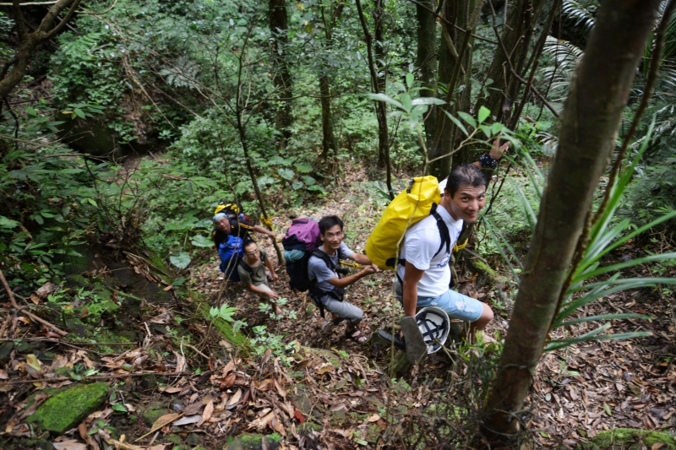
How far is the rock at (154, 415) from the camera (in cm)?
246.5
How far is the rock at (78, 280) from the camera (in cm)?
374.9
